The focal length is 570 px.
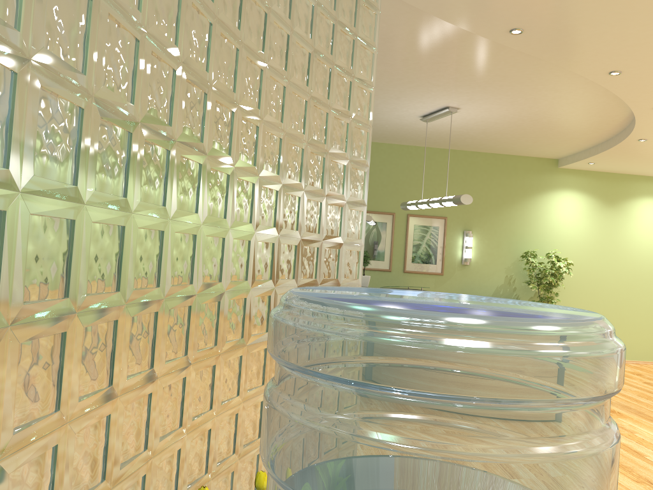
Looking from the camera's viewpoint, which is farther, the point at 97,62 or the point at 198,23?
the point at 198,23

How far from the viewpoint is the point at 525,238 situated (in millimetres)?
9848

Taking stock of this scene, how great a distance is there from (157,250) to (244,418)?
882 mm

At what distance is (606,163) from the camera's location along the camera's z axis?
9.25 meters

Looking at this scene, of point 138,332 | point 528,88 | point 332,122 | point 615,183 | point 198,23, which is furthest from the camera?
point 615,183

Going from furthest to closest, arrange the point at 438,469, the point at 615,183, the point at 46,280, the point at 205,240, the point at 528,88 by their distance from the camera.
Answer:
1. the point at 615,183
2. the point at 528,88
3. the point at 205,240
4. the point at 46,280
5. the point at 438,469

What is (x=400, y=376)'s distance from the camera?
1.22ft

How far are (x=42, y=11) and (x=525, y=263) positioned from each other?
9.38 m

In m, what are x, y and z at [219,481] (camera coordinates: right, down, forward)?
(-0.35, 0.77, 1.85)

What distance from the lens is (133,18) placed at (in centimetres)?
118

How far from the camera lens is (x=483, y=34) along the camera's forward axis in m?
4.43

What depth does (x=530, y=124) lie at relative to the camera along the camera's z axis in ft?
25.1

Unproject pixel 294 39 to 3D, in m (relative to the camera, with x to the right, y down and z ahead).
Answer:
(-0.13, -0.80, 2.21)

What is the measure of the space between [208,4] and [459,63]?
4428mm

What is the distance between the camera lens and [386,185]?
959cm

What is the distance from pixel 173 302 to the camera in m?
1.48

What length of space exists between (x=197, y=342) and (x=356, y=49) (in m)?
1.71

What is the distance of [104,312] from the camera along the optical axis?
1142 millimetres

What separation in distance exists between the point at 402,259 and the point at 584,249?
3.29 metres

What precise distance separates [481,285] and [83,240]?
9.27 meters

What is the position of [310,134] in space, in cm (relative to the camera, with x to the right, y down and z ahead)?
(-7, -47, 239)

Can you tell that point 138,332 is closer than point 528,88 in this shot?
Yes

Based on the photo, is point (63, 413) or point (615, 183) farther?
point (615, 183)
